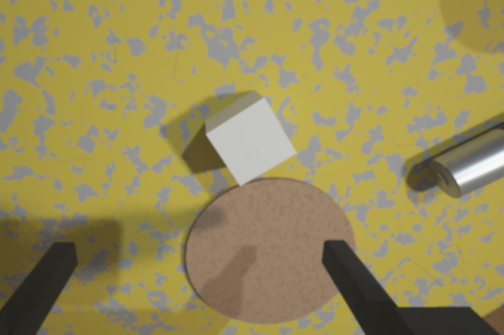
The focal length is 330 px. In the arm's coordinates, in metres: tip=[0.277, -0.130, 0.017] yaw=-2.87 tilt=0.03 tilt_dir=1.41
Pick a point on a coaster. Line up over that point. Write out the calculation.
Coaster: pixel (266, 250)
Going straight down, the gripper lands at: (201, 191)
Error right in the picture ≈ 0.035 m
Error up in the picture ≈ -0.031 m
Picture right, in the arm's axes = (cos(yaw), sin(yaw)) = (cos(-2.87), sin(-2.87)) = (-0.963, -0.268)
Picture up, in the arm's axes = (-sin(yaw), cos(yaw)) = (0.268, -0.963)
Move = error right * picture right + error up * picture up = 0.035 * (-0.963, -0.268) + (-0.031) * (0.268, -0.963) = (-0.042, 0.020) m
Target = tip + move = (0.277, -0.130) + (-0.042, 0.020) = (0.235, -0.110) m
Distance to move = sqrt((-0.042)^2 + 0.020^2) = 0.047 m
Lined up before moving (within 0.02 m)? 0.047 >= 0.02, so no
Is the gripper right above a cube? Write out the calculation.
Cube: pixel (248, 137)
Going straight down, the gripper lands at: (201, 191)
Error right in the picture ≈ 0.019 m
Error up in the picture ≈ 0.036 m
Picture right, in the arm's axes = (cos(yaw), sin(yaw)) = (cos(-2.87), sin(-2.87)) = (-0.963, -0.268)
Picture up, in the arm's axes = (-sin(yaw), cos(yaw)) = (0.268, -0.963)
Move = error right * picture right + error up * picture up = 0.019 * (-0.963, -0.268) + 0.036 * (0.268, -0.963) = (-0.009, -0.040) m
Target = tip + move = (0.277, -0.130) + (-0.009, -0.040) = (0.268, -0.170) m
Distance to move = sqrt((-0.009)^2 + (-0.040)^2) = 0.041 m
Lined up (within 0.02 m)? 0.041 >= 0.02, so no
